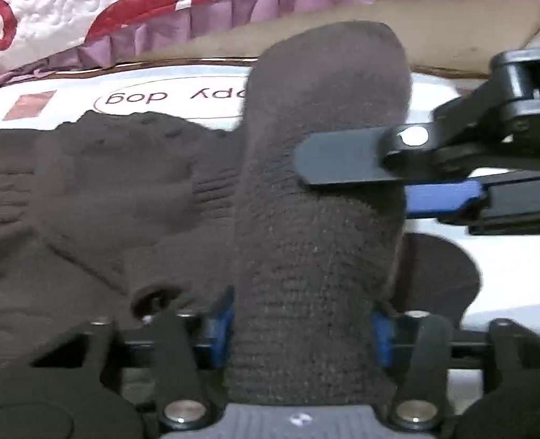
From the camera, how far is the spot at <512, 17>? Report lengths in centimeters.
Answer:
Estimated at 43.0 cm.
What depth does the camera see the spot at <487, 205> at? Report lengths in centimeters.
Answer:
14.3 cm, roughly.
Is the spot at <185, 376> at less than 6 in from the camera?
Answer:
yes
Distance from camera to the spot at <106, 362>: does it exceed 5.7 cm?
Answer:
yes
